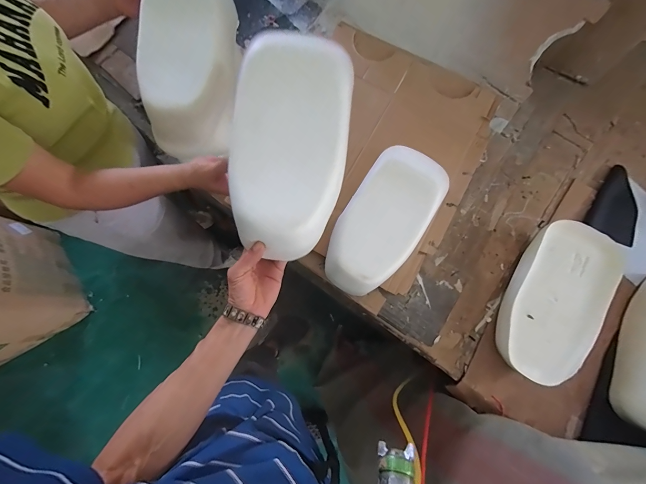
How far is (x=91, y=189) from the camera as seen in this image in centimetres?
49.2

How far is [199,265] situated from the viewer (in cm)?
115.4

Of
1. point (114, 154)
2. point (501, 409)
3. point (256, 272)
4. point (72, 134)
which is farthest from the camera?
point (501, 409)

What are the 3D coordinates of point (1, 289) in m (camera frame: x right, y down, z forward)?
(-1.135, 0.166, 1.042)

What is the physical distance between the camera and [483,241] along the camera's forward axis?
78.4cm

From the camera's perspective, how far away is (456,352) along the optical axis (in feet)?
2.37

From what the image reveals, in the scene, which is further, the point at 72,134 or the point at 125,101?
the point at 125,101

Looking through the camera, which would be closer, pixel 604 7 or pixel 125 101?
pixel 604 7

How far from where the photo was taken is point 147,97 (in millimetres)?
617

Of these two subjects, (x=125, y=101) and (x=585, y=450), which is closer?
(x=585, y=450)

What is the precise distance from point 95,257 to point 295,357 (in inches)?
42.61

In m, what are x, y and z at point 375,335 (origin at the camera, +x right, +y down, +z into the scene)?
(0.237, 0.420, 1.320)

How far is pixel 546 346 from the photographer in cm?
66.1

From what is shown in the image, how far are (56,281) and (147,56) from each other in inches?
45.73

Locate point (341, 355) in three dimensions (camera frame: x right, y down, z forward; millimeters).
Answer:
(81, 506, 1317)

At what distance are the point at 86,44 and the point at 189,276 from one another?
36.03 inches

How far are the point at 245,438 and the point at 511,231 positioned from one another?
2.571 ft

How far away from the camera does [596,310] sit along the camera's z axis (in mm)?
677

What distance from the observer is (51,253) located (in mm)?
1317

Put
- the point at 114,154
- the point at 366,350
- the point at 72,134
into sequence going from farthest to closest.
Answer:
the point at 366,350 → the point at 114,154 → the point at 72,134

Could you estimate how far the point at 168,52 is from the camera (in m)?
0.61

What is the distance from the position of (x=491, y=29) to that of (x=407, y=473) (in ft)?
3.33

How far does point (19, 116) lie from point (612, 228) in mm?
1309
